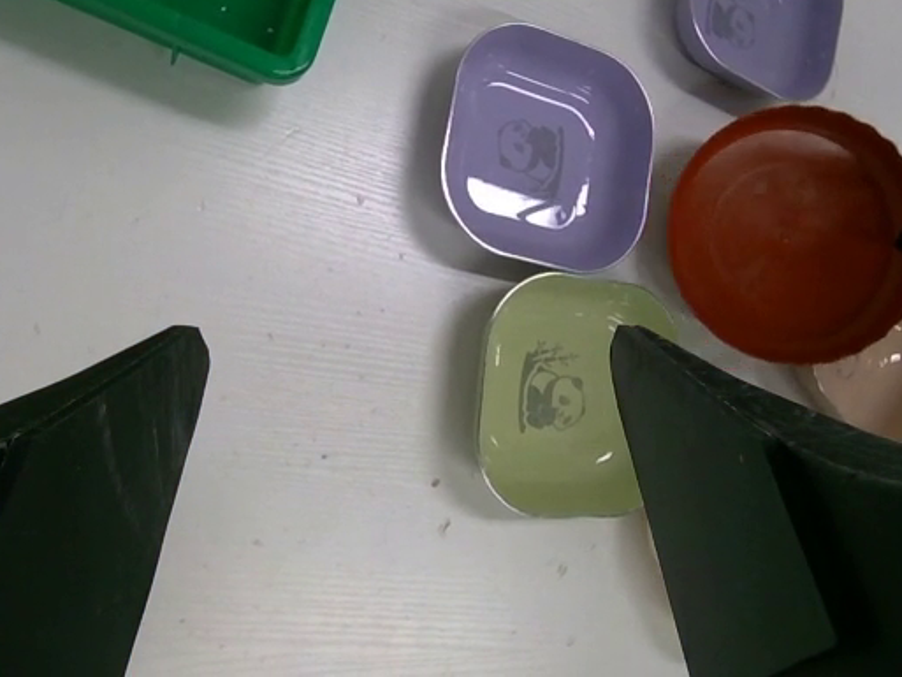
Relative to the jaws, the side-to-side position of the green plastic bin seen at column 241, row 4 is 0.10 m left.
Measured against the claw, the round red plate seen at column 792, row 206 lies right.
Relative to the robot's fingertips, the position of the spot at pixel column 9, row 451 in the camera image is lower.
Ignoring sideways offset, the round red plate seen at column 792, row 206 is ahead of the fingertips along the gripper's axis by 0.24 m.
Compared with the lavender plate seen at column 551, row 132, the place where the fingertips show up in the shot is lower.
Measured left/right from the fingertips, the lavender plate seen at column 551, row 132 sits 0.09 m right.
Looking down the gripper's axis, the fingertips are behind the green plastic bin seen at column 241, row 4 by 0.27 m.
